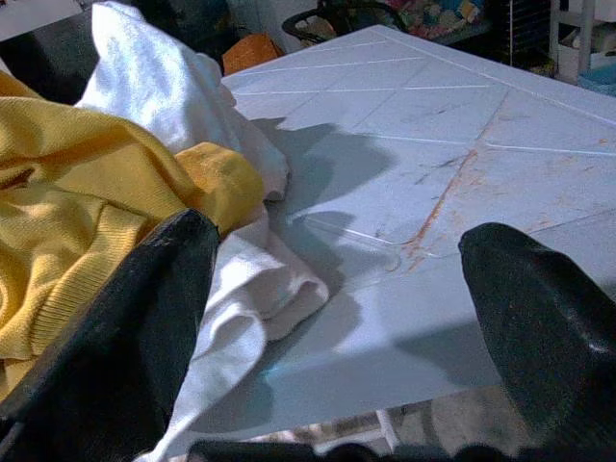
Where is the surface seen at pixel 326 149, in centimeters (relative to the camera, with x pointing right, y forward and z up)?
(1.8, 33.8, 6.9)

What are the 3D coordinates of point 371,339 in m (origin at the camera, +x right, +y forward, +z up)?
(0.027, 0.158, -0.045)

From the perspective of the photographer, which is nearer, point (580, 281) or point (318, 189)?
point (580, 281)

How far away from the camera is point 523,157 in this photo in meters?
0.228

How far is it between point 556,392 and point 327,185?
0.223 meters

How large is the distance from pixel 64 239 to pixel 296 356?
105mm

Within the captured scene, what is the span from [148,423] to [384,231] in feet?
0.537

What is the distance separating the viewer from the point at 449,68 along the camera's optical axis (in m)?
0.419

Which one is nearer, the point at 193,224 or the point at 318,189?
the point at 193,224

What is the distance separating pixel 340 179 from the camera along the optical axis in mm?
282

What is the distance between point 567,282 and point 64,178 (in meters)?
0.188

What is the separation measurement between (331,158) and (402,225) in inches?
4.94

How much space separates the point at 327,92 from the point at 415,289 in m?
0.377

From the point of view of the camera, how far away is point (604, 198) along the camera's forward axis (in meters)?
0.176

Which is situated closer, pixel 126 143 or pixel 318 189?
pixel 126 143

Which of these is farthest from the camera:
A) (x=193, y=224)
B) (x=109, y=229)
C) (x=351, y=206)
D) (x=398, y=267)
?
(x=351, y=206)

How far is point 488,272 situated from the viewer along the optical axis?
91 millimetres

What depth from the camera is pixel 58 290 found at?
5.40 inches

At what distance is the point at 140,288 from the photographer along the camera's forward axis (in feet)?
0.218

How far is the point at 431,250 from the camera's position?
0.612 ft

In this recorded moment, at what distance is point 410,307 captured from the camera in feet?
0.537

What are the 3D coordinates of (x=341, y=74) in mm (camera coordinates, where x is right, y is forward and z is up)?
(49, 544, 216)

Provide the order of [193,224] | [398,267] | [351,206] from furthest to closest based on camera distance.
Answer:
[351,206]
[398,267]
[193,224]
